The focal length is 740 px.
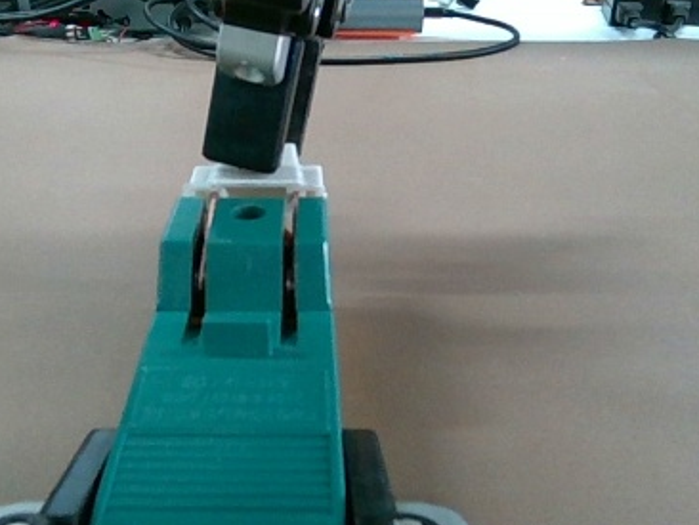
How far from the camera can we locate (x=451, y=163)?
360mm

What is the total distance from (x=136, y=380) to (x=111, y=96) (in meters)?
0.348

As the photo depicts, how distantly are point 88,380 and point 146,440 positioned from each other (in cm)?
7.6

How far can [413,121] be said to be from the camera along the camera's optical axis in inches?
16.46

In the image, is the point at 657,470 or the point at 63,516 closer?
the point at 63,516

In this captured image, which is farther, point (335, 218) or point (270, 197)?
point (335, 218)

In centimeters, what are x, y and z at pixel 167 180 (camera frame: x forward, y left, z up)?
(33.5, 8.4, 3.8)

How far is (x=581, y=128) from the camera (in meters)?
0.409

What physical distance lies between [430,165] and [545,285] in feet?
0.382

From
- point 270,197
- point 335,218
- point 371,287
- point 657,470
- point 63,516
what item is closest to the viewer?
point 63,516

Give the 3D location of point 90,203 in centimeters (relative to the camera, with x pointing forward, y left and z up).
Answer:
(31.2, 11.2, 2.6)

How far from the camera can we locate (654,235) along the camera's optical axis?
0.293m

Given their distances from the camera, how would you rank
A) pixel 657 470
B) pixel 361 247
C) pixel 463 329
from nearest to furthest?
1. pixel 657 470
2. pixel 463 329
3. pixel 361 247

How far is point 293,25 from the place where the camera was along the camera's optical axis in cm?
18.3

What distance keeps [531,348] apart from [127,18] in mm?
526

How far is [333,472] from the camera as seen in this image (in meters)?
0.134

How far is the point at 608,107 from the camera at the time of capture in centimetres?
44.2

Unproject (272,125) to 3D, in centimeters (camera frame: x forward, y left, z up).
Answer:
(20.1, 2.1, 3.8)

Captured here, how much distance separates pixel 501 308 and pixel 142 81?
33.9 cm

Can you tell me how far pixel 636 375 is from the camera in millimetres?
214

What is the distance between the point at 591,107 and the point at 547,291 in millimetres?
226

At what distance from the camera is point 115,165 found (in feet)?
1.154

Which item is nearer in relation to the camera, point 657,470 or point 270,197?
point 657,470
